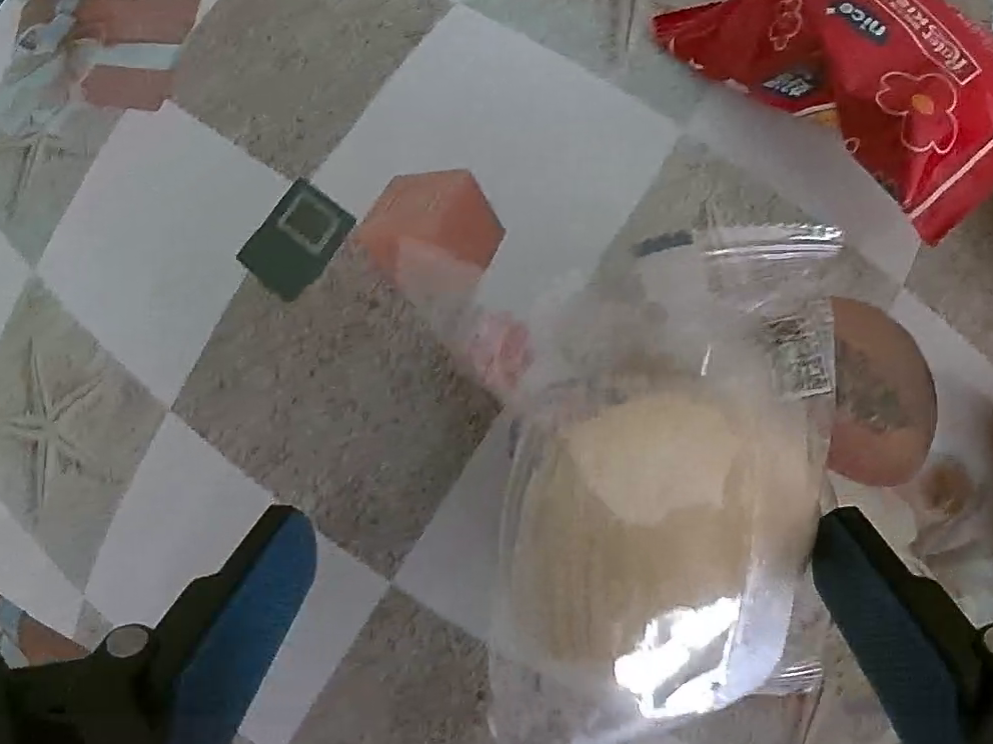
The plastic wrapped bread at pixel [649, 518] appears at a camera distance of 3.8 inches.
